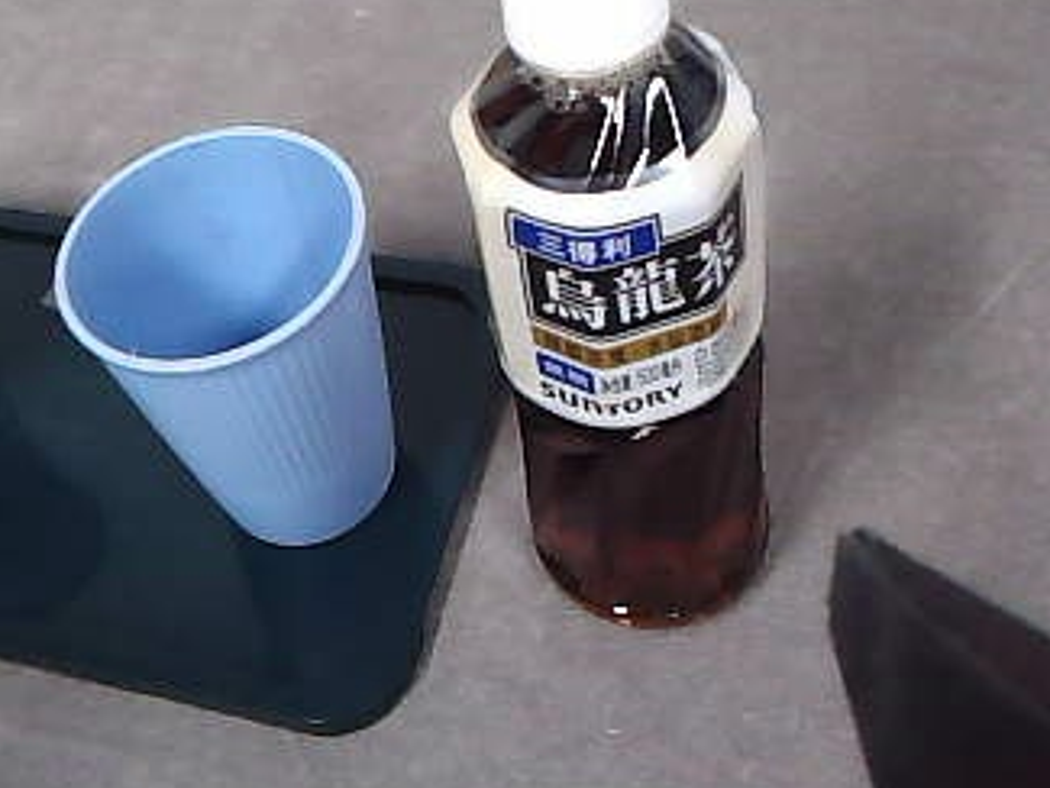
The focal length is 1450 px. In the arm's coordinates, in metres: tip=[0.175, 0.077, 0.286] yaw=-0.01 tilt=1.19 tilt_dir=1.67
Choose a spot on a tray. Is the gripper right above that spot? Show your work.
Tray: pixel (79, 595)
Where the gripper would land: below the picture
Gap right in the picture ≈ -0.143 m
Gap up in the picture ≈ 0.168 m
Picture right, in the arm's axes = (cos(yaw), sin(yaw)) = (cos(-0.01), sin(-0.01)) = (1.000, -0.010)
Picture up, in the arm's axes = (-sin(yaw), cos(yaw)) = (0.010, 1.000)
Move = gap right × picture right + gap up × picture up = -0.143 × (1.000, -0.010) + 0.168 × (0.010, 1.000) = (-0.141, 0.169) m
New position = tip + move = (0.175, 0.077) + (-0.141, 0.169) = (0.034, 0.246) m
Distance to move = √((-0.141)² + 0.169²) = 0.220 m
Lined up (within 0.02 m)? 0.220 ≥ 0.02, so no
